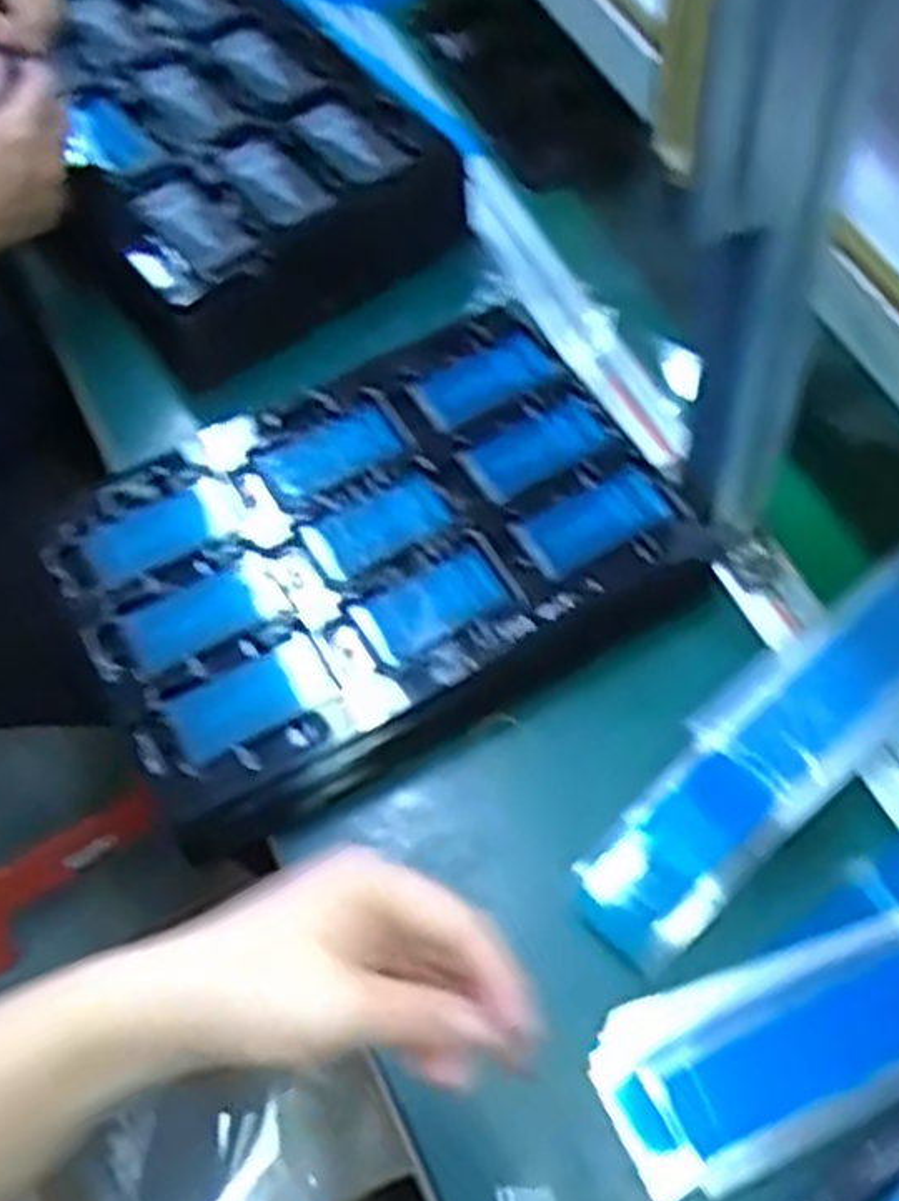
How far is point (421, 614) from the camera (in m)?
0.710
